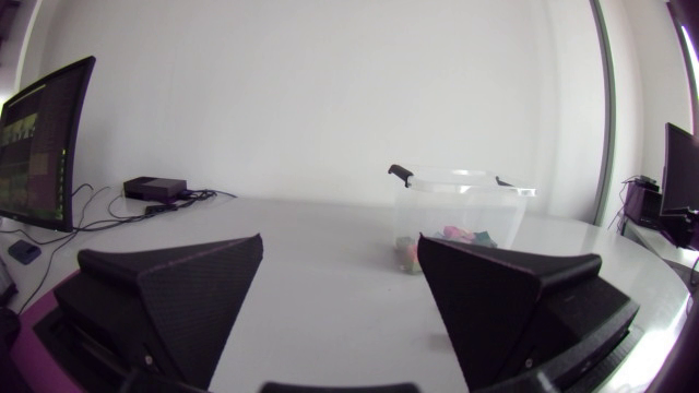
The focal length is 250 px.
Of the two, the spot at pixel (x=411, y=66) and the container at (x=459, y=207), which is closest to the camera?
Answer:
container at (x=459, y=207)
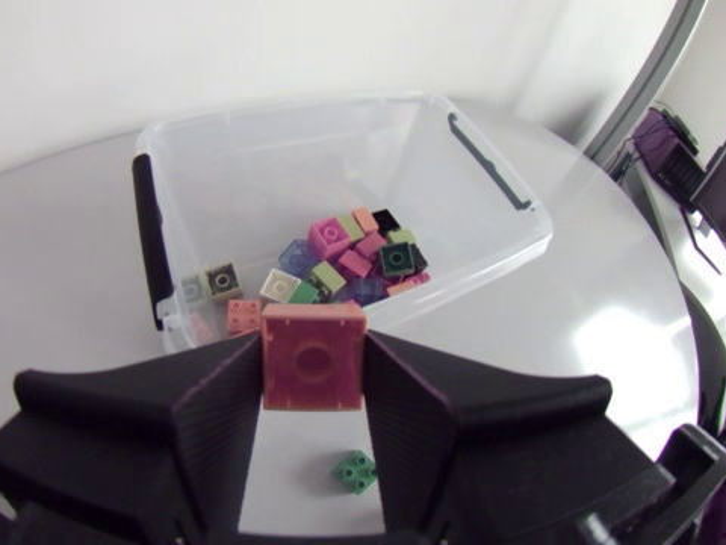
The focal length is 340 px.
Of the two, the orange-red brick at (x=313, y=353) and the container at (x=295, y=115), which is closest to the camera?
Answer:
orange-red brick
